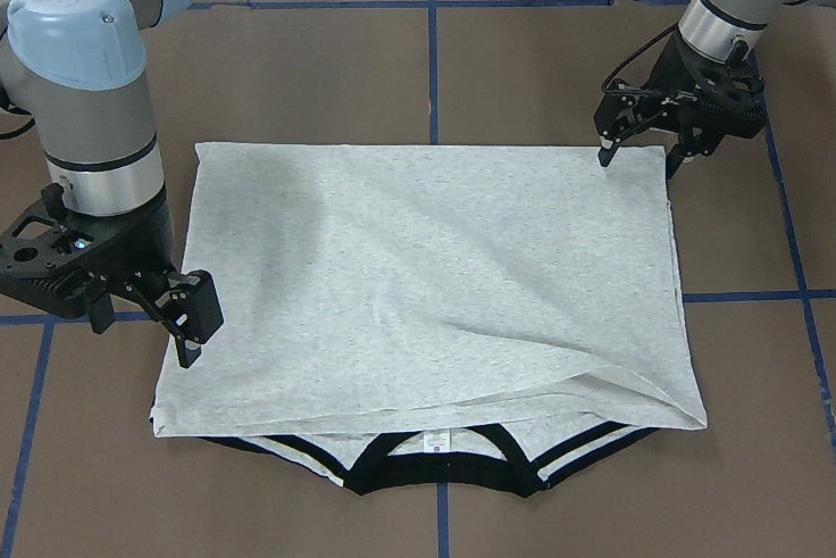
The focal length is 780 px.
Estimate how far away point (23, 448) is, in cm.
75.5
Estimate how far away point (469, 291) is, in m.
0.84
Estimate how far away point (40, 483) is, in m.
0.75
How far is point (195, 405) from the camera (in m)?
0.76
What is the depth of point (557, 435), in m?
0.78
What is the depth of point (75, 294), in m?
0.53
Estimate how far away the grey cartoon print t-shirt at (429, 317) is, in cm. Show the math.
Real size: about 37.1 cm
Edge pixels: (429, 143), (429, 491)
Apparent size = 491 - 143 = 348 px
Distance from the camera = focal length * real size / apparent size = 780 * 37.1 / 348 = 83.2 cm
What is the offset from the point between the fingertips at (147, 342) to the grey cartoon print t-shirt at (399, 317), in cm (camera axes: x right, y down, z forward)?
21.2, -0.6, 10.9
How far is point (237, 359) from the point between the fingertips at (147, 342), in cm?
11.0
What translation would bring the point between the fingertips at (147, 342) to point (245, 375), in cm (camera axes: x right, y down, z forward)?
6.3, 4.7, 8.1
